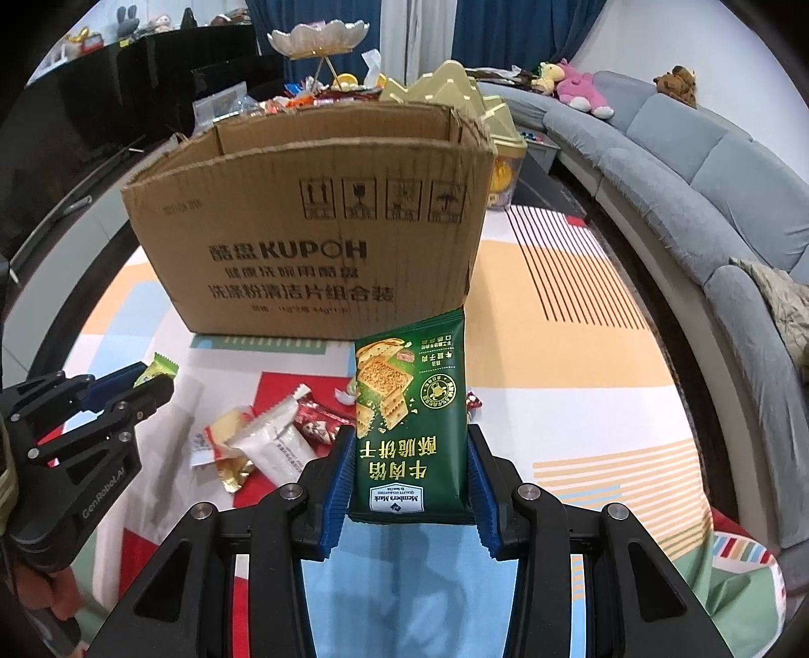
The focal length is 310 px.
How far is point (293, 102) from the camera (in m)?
0.367
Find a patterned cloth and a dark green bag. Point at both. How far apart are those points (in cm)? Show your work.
Patterned cloth: pixel (569, 373), depth ≈ 23.1 cm
Dark green bag: pixel (411, 380), depth ≈ 11.8 cm
Gap in the image plane ≈ 13.0 cm
Depth gap = 23.1 - 11.8 = 11.3 cm
Total distance = √(gap in the image plane² + depth gap²) = √(13.0² + 11.3²) = 17.2 cm
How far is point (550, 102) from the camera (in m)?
1.313
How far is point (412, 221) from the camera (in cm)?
14.8
